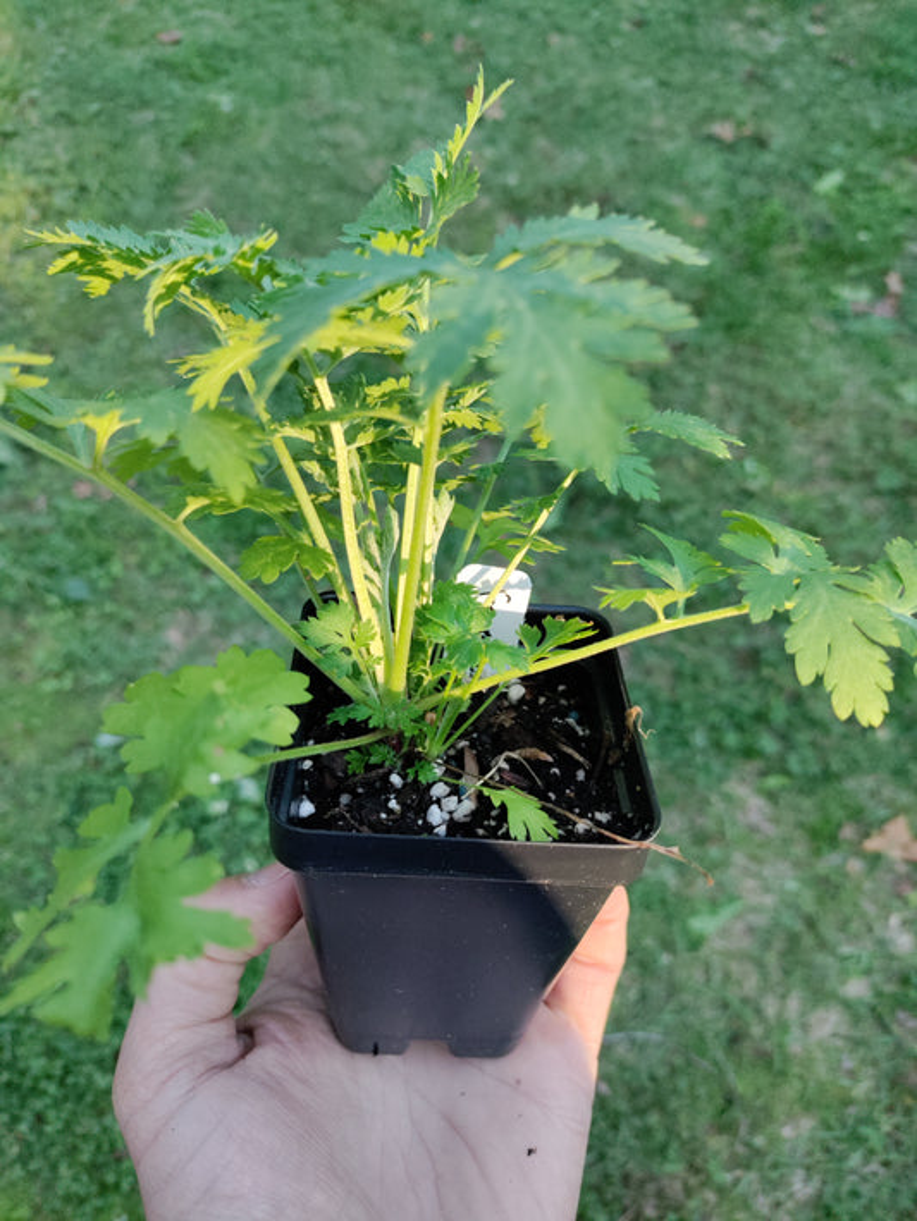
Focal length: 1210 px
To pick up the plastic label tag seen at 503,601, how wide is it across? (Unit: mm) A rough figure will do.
14 mm
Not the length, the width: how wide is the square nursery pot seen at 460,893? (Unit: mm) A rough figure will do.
94 mm
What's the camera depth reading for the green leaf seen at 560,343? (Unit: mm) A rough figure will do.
192 mm
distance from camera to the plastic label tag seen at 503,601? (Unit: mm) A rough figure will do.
302 mm
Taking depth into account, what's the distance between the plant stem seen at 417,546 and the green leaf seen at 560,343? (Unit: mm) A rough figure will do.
65 mm
